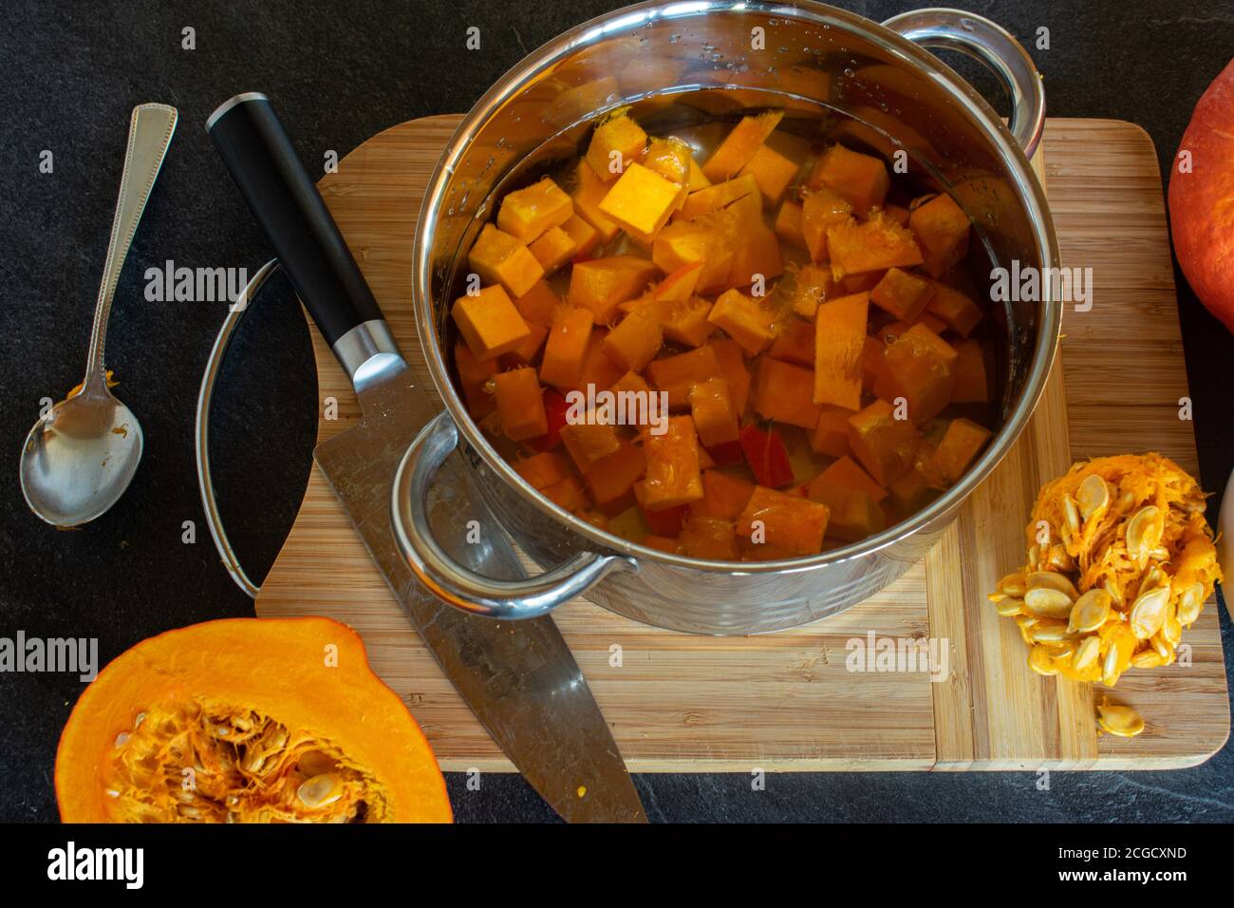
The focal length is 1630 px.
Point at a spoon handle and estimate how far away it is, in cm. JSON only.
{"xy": [128, 213], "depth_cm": 71.7}
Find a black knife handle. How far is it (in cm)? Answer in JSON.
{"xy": [292, 215], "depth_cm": 62.3}
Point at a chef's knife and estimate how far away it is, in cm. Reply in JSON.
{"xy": [364, 473], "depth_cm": 62.1}
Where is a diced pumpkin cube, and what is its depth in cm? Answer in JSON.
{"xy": [840, 349], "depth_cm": 59.5}
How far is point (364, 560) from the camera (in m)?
0.618
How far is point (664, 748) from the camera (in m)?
0.605
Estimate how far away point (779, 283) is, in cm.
62.2
